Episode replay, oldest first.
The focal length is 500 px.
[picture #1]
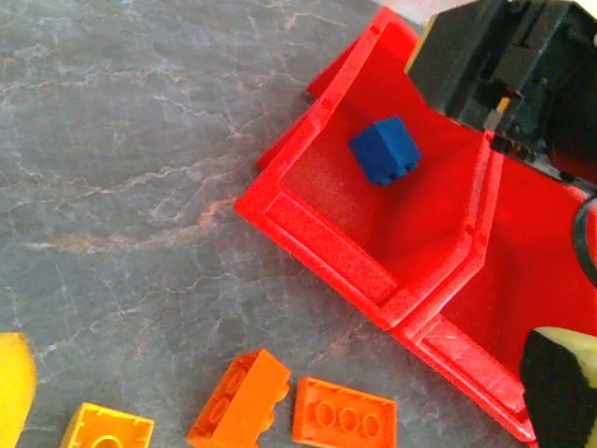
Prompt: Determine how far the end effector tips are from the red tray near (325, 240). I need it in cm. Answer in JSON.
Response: {"answer_cm": 19.2}

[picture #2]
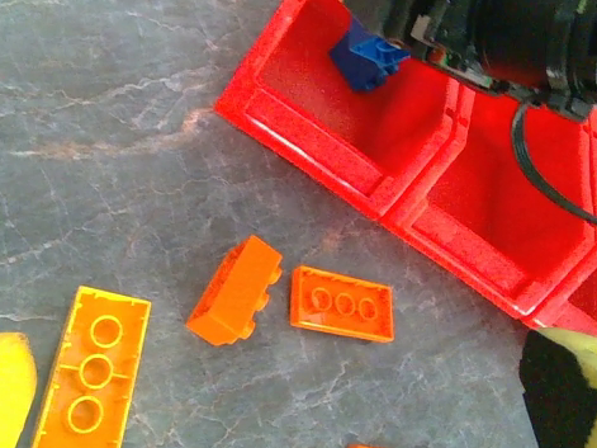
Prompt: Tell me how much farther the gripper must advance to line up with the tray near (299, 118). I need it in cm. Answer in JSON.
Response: {"answer_cm": 20.0}

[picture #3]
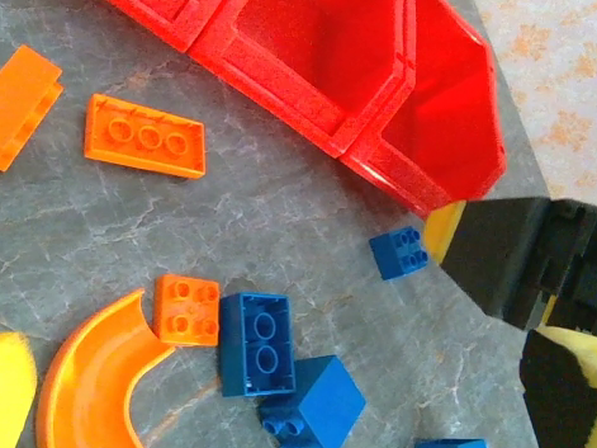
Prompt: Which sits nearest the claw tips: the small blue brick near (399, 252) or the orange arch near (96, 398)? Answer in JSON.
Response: {"answer": "orange arch"}

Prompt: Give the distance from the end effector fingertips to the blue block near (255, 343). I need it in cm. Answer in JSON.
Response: {"answer_cm": 16.6}

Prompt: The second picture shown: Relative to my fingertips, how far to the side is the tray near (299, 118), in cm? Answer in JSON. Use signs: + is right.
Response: {"right_cm": 1.4}

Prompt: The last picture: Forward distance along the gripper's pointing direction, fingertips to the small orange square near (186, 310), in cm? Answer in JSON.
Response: {"answer_cm": 11.8}

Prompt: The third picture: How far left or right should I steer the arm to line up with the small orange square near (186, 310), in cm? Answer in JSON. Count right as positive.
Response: {"right_cm": -4.3}

